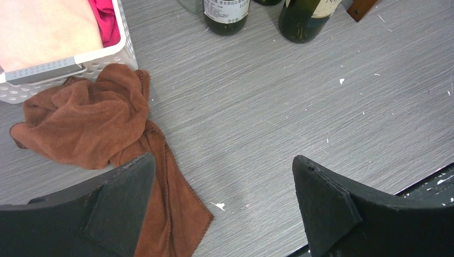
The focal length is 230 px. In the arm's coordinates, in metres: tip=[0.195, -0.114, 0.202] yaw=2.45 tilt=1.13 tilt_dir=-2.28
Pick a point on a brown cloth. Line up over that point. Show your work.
Brown cloth: pixel (87, 128)
Going straight down, the gripper lands at: (218, 176)
Offset right in the image ≈ -0.164 m
Offset up in the image ≈ 0.052 m
Image right, in the arm's axes = (cos(yaw), sin(yaw)) = (cos(2.45), sin(2.45)) = (-0.770, 0.638)
Image up, in the arm's axes = (-sin(yaw), cos(yaw)) = (-0.638, -0.770)
Move = offset right × image right + offset up × image up = -0.164 × (-0.770, 0.638) + 0.052 × (-0.638, -0.770) = (0.093, -0.145) m
Target = tip + move = (0.195, -0.114) + (0.093, -0.145) = (0.288, -0.259) m
Distance to move = √(0.093² + (-0.145)²) = 0.172 m
Lined up before the move (within 0.02 m)? 0.172 ≥ 0.02, so no
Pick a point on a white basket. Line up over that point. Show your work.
White basket: pixel (22, 82)
Going straight down, the gripper lands at: (218, 176)
Offset right in the image ≈ -0.246 m
Offset up in the image ≈ 0.108 m
Image right, in the arm's axes = (cos(yaw), sin(yaw)) = (cos(2.45), sin(2.45)) = (-0.770, 0.638)
Image up, in the arm's axes = (-sin(yaw), cos(yaw)) = (-0.638, -0.770)
Move = offset right × image right + offset up × image up = -0.246 × (-0.770, 0.638) + 0.108 × (-0.638, -0.770) = (0.121, -0.240) m
Target = tip + move = (0.195, -0.114) + (0.121, -0.240) = (0.316, -0.354) m
Distance to move = √(0.121² + (-0.240)²) = 0.269 m
Lined up before the move (within 0.02 m)? 0.269 ≥ 0.02, so no
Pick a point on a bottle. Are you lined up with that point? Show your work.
Bottle: pixel (224, 12)
Going straight down, the gripper lands at: (218, 176)
Offset right in the image ≈ 0.005 m
Offset up in the image ≈ 0.226 m
Image right, in the arm's axes = (cos(yaw), sin(yaw)) = (cos(2.45), sin(2.45)) = (-0.770, 0.638)
Image up, in the arm's axes = (-sin(yaw), cos(yaw)) = (-0.638, -0.770)
Move = offset right × image right + offset up × image up = 0.005 × (-0.770, 0.638) + 0.226 × (-0.638, -0.770) = (-0.148, -0.171) m
Target = tip + move = (0.195, -0.114) + (-0.148, -0.171) = (0.047, -0.285) m
Distance to move = √((-0.148)² + (-0.171)²) = 0.226 m
Lined up (within 0.02 m)? 0.226 ≥ 0.02, so no
